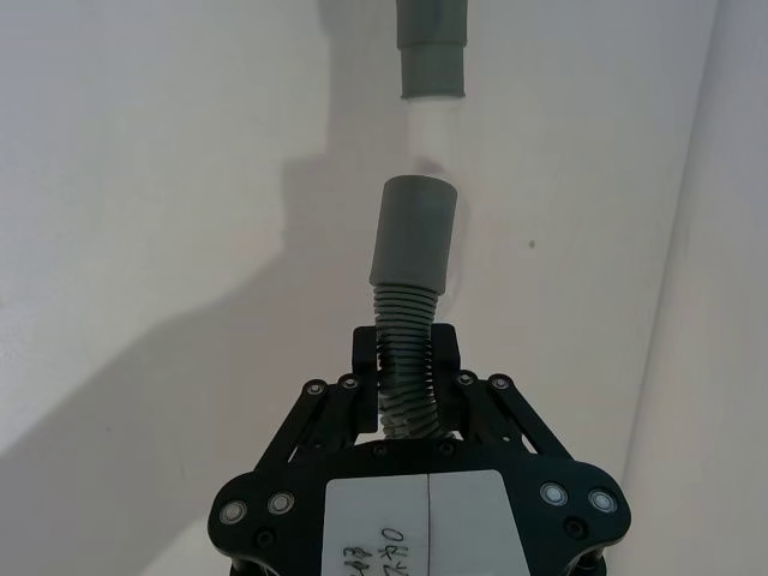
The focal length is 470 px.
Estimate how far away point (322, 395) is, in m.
0.149
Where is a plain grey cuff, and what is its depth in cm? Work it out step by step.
Pixel: (417, 234)
Edges: (406, 285), (423, 177)
Span in the image = sqrt((423 - 406)^2 + (285 - 177)^2) = 109 px
Real span ≈ 4.0 cm
Depth = focal length * real span / span in the image = 470 * 4.0 / 109 = 17.2 cm
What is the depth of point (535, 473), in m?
0.109
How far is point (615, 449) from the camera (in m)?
0.345
